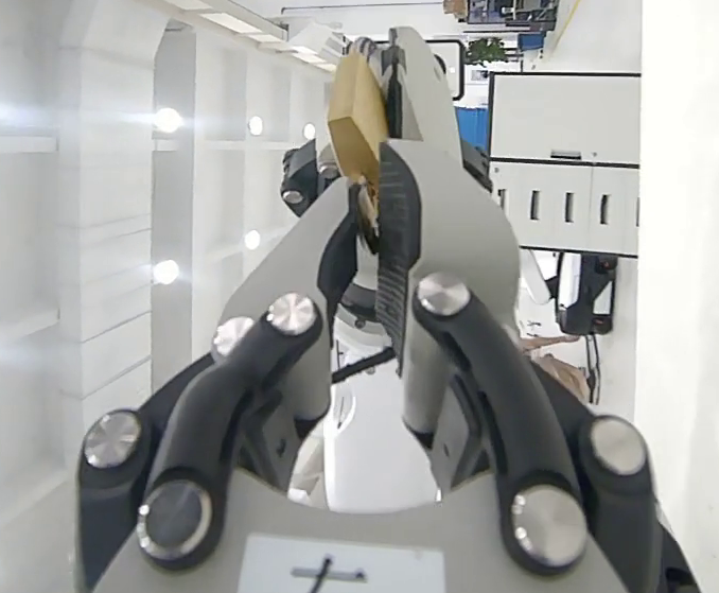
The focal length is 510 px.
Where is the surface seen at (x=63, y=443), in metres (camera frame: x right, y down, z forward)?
(-2.481, 1.237, 4.493)

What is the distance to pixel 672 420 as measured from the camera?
1.538 ft

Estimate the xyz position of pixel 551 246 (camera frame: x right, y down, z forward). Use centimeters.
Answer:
(74.2, -19.5, 195.4)

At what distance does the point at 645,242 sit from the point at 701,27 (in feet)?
0.765

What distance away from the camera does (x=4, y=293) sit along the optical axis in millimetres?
3756

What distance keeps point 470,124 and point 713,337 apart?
183.7 cm

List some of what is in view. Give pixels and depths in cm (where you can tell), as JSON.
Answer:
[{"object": "small key", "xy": [363, 204]}, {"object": "padlock", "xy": [357, 119], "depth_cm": 13.7}]

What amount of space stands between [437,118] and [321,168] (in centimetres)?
4.9

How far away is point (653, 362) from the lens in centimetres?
51.9

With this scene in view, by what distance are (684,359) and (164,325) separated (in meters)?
5.290

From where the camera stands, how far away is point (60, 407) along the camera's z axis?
4.416 m

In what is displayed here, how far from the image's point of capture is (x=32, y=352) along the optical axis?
406.7 centimetres

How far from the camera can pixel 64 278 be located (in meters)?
4.147

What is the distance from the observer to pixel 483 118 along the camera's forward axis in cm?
201.2

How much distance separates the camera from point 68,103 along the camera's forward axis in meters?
3.699
